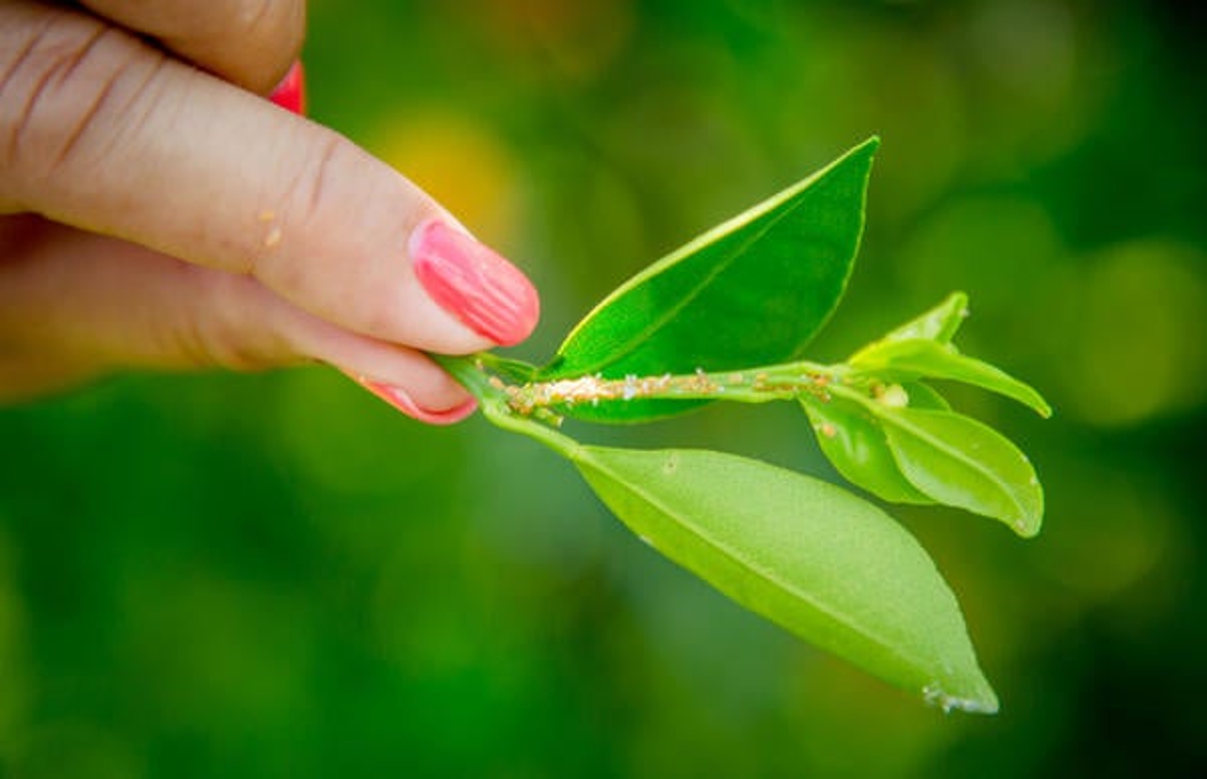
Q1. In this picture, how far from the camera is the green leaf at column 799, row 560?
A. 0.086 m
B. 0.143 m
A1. B. 0.143 m

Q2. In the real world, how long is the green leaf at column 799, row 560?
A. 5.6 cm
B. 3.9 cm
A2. B. 3.9 cm

